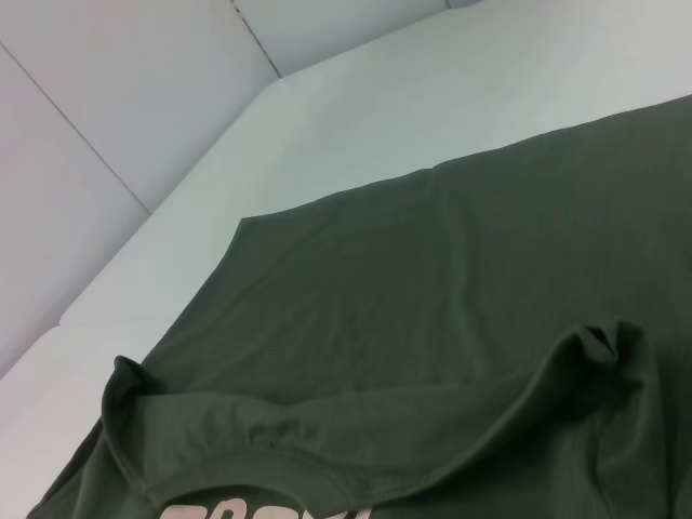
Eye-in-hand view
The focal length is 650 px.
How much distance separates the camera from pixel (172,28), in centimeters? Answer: I'd estimate 105.2 cm.
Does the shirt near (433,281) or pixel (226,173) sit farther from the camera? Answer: It's pixel (226,173).
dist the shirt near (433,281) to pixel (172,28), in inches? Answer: 30.3 in
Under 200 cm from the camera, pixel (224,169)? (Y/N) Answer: Y
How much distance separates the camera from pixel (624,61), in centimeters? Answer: 57.7 cm from the camera.
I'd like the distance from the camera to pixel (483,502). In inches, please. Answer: Somewhere near 12.7 in.
